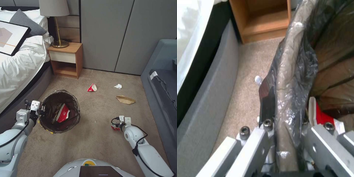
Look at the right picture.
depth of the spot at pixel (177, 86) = 42 cm
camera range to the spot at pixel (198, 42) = 49 cm
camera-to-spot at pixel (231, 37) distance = 86 cm
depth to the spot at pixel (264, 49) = 95 cm
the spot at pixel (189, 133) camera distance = 49 cm
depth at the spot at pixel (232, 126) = 65 cm
